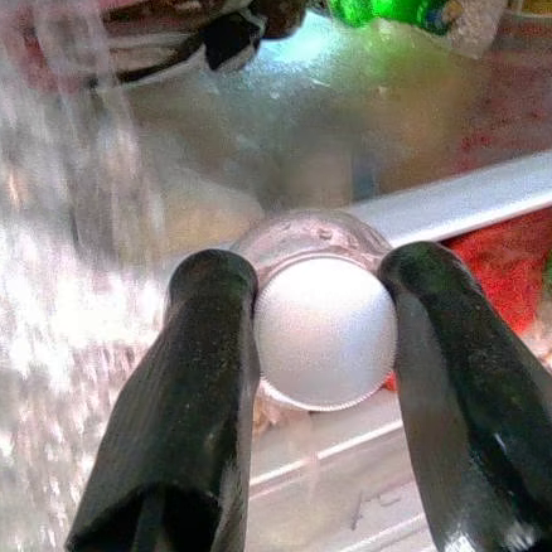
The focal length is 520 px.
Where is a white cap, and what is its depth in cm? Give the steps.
Pixel: (325, 324)
Endpoints: (325, 257), (325, 410)
Size in the image = 410 - 257 = 153 px
Real size ≈ 2.8 cm
Distance = focal length × real size / size in the image = 520 × 2.8 / 153 = 9.5 cm
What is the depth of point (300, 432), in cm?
39.4
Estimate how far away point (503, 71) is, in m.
0.418
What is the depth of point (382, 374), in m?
0.093
